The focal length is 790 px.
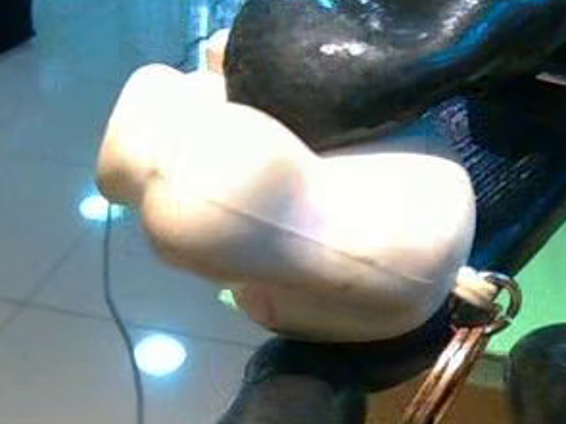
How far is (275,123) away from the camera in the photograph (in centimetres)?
7.3

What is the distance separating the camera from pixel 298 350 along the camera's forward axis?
8.7 centimetres

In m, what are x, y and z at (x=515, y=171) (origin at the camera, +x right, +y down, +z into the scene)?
(0.033, -0.006, 0.107)

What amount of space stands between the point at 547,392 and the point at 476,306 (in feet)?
0.046

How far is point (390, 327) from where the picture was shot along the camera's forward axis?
3.08 inches

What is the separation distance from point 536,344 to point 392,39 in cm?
4.0

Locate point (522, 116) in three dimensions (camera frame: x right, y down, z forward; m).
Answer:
(0.035, -0.014, 0.110)

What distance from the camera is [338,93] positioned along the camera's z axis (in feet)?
0.232

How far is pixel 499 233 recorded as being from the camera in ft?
0.334

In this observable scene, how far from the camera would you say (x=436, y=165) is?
0.075 metres

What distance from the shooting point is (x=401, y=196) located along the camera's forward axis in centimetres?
7.3

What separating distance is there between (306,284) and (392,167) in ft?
0.046

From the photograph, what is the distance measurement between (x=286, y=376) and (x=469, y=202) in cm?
2.7

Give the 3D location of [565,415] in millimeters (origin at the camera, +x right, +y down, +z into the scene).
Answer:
(29, 21, 76)

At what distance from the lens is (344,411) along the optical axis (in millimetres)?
80

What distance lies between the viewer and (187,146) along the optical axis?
0.233ft

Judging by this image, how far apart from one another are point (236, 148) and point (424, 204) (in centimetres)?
1.9

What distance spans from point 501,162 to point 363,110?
4.1 cm
